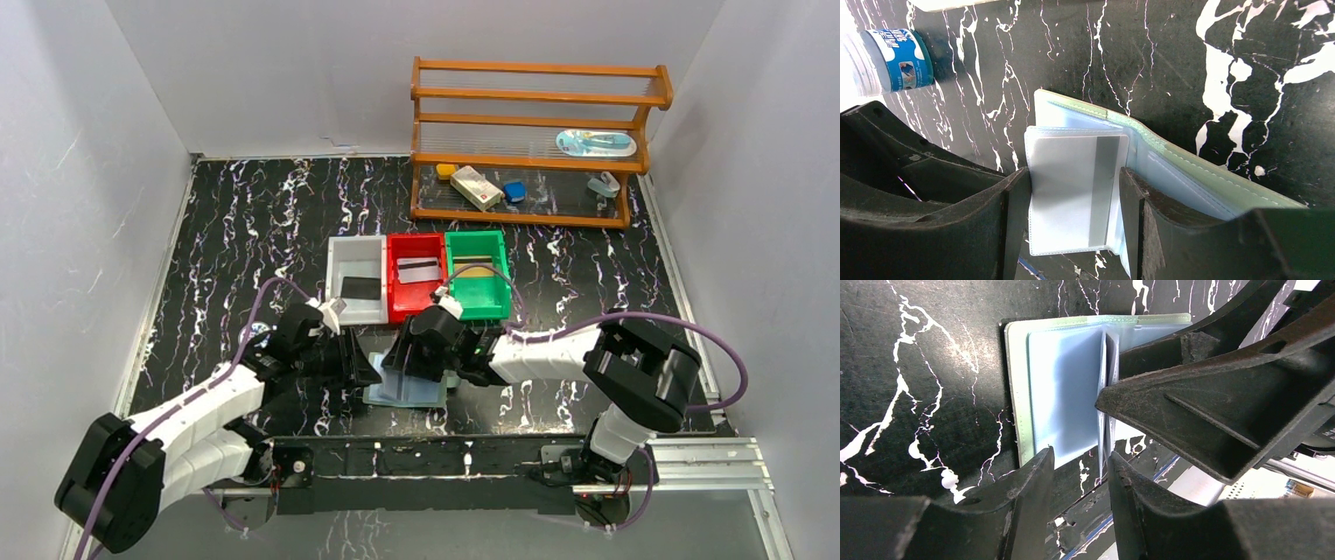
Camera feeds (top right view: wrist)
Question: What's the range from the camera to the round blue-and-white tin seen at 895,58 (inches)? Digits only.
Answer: 10.0

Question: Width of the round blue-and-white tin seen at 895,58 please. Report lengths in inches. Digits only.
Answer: 1.6

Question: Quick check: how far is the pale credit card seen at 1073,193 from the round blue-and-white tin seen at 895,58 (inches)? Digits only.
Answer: 9.5

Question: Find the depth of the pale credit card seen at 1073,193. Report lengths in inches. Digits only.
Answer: 5.8

